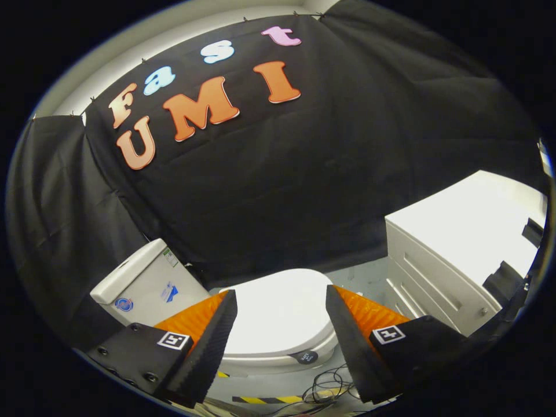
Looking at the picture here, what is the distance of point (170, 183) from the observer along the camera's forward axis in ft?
3.47

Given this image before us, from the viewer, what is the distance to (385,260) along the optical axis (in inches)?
46.03

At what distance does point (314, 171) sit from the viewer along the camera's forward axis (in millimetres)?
1051

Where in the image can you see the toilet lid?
(277, 315)

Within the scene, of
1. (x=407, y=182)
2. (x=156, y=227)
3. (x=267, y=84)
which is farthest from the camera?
(x=156, y=227)

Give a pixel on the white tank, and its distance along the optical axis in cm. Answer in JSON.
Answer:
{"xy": [147, 284], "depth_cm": 43.5}

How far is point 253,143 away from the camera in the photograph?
3.219 ft

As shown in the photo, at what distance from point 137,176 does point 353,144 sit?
1.45 meters

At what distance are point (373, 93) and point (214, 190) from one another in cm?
121.5

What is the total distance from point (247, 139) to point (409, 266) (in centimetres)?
99.3

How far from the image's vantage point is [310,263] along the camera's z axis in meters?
1.35

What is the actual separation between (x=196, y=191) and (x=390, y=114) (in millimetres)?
1342

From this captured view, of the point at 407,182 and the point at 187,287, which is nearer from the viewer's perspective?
the point at 187,287

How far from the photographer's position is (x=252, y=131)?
94.9 cm

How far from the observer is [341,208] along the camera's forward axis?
115.1 cm

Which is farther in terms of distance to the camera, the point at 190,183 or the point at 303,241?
the point at 303,241

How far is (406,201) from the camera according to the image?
3.613 feet

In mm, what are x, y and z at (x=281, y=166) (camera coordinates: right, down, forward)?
(18, -273, 1037)

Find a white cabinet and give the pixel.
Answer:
(442, 260)

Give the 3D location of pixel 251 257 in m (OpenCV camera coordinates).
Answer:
(-0.196, 0.416, 1.337)

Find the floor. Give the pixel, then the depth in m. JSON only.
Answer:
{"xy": [367, 278], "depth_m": 1.084}

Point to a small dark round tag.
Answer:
[306, 357]
